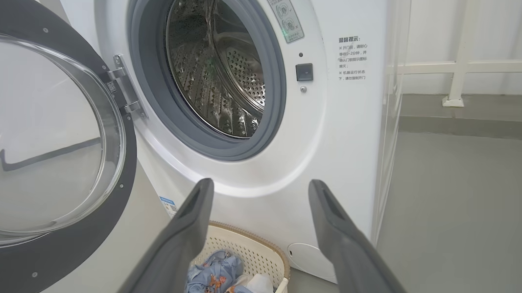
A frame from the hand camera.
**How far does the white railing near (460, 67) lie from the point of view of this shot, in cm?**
Close to 90 cm.

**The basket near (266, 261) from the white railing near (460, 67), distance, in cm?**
Roughly 105 cm.

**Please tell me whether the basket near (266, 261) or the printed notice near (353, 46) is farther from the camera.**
The more distant is the basket.

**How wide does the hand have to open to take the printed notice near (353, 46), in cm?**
3 cm

